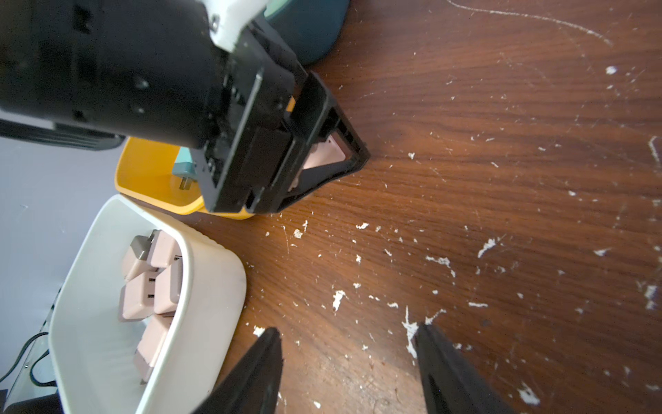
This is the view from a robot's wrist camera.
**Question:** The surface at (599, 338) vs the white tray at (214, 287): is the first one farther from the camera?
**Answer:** No

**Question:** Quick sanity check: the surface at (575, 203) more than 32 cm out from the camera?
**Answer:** No

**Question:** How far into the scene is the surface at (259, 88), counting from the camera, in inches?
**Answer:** 3.3 in

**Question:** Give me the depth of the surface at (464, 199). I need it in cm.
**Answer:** 16.0 cm

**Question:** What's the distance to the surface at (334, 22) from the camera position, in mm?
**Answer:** 259 mm

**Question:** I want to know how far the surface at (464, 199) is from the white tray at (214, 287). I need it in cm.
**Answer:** 20.1 cm

